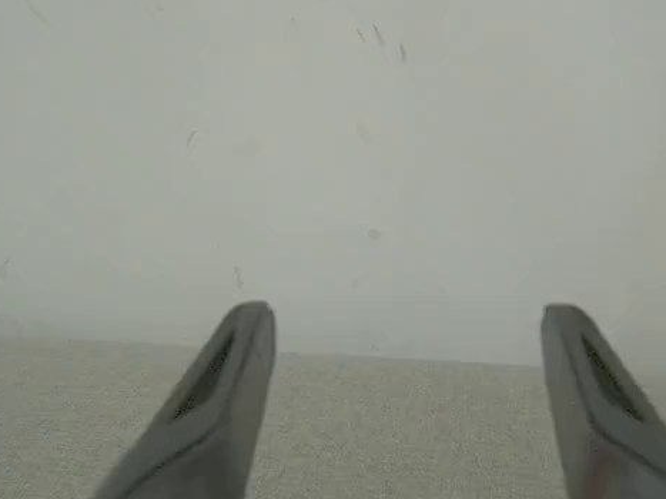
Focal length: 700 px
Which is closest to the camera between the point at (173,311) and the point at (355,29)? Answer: the point at (355,29)
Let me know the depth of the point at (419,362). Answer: 48.6 cm
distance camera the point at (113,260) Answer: 65.8 cm
